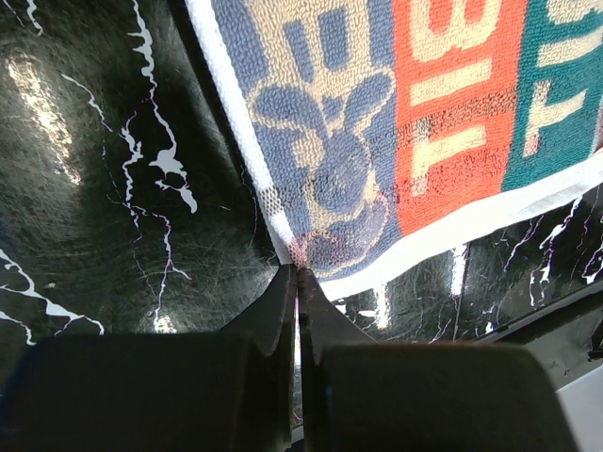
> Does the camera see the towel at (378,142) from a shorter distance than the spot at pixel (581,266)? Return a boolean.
true
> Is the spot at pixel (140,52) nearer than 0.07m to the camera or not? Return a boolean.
false
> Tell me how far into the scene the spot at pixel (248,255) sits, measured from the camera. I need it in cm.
approx. 16.0cm
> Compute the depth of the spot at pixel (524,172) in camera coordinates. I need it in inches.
approx. 7.2in
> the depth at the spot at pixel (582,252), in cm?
approx. 27.3cm
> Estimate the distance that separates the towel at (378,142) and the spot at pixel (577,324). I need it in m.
approx. 0.314m
